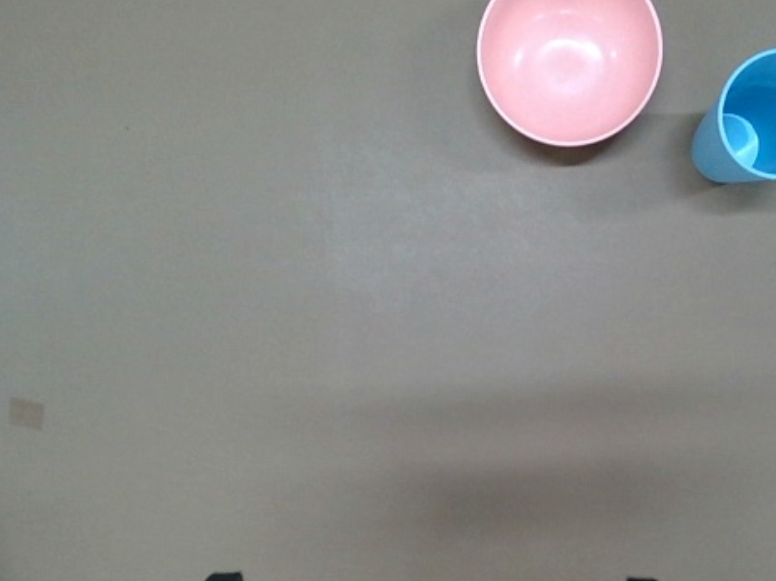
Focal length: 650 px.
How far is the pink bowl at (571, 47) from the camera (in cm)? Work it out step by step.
True size: about 13.5 cm
Opposite edges: (478, 50), (661, 50)
Apparent size = 661 - 478 = 183 px
Depth = focal length * true size / apparent size = 650 * 13.5 / 183 = 48.0 cm
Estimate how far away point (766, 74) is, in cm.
44.2
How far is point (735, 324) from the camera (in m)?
0.539
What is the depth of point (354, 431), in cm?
55.6
